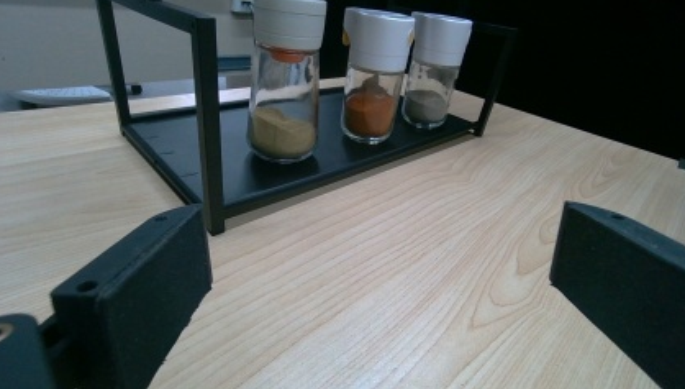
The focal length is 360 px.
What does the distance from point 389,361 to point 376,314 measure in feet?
0.106

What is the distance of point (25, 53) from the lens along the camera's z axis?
1.229 metres

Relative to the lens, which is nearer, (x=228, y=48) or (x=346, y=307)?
(x=346, y=307)

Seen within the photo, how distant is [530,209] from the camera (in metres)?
0.360

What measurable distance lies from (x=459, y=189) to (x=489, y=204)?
0.034 m

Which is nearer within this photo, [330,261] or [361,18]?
[330,261]

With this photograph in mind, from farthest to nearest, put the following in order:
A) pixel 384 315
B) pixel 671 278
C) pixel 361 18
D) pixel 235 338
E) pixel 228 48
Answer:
pixel 228 48 > pixel 361 18 > pixel 384 315 > pixel 235 338 > pixel 671 278

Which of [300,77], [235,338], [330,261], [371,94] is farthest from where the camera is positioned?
[371,94]

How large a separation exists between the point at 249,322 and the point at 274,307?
0.017 m

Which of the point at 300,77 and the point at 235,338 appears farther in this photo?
the point at 300,77

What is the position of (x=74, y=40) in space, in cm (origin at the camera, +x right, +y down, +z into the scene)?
(-99.0, -57.0, 130.0)

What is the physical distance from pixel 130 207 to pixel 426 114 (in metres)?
0.366

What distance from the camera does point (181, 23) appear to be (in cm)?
20.4

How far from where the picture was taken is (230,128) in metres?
0.415

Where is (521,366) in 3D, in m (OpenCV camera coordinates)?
(0.100, 0.096, 0.198)

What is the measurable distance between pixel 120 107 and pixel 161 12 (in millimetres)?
186

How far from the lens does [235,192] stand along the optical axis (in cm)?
30.4

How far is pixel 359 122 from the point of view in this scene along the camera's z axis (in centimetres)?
40.6

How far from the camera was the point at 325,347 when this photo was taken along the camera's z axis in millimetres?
194

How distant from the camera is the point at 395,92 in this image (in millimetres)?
397

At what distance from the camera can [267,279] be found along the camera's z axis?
23.3 centimetres

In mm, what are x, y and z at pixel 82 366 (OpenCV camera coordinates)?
(-41, 27, 56)
